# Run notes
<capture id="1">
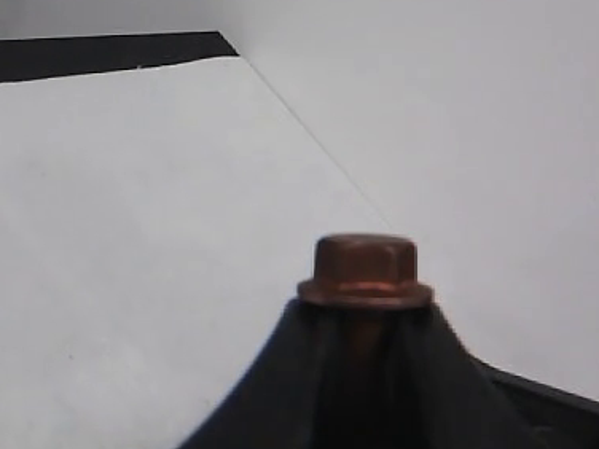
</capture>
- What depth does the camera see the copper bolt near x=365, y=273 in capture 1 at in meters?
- Approx. 0.113 metres.
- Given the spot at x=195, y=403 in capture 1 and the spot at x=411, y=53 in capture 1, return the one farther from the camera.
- The spot at x=411, y=53 in capture 1.
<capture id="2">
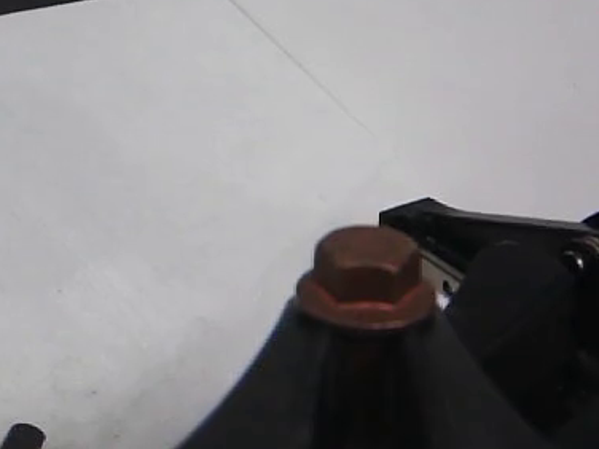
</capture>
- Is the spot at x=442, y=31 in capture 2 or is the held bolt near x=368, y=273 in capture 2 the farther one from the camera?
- The spot at x=442, y=31 in capture 2.
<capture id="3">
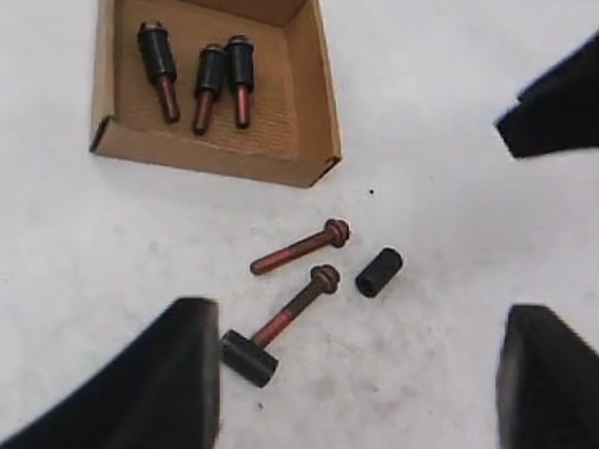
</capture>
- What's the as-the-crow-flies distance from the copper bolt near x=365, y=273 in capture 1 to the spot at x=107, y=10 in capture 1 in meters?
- Approx. 0.911 metres.
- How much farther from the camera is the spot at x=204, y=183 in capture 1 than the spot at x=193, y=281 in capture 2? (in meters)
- 0.131 metres.
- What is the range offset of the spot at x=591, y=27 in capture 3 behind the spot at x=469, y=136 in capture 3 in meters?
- Approx. 0.180 metres.
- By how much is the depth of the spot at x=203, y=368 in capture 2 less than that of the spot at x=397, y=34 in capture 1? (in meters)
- 0.232 metres.
